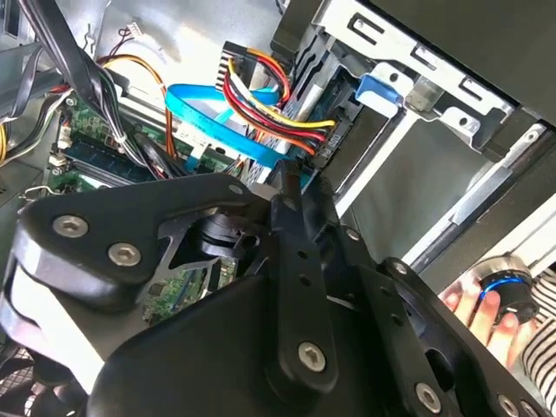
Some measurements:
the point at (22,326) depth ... 77 millimetres
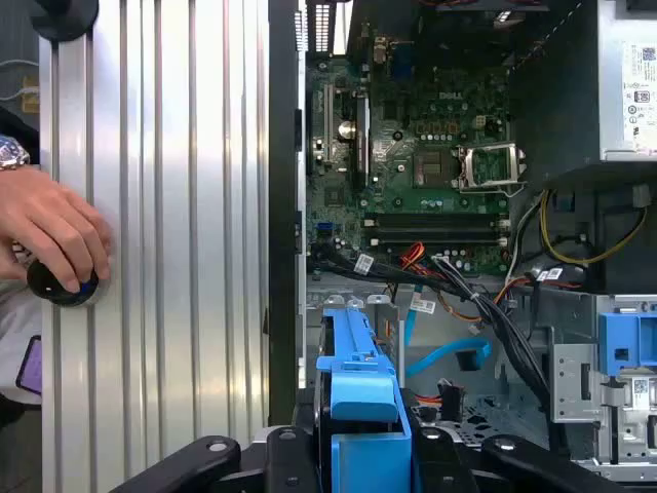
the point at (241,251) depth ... 471 millimetres
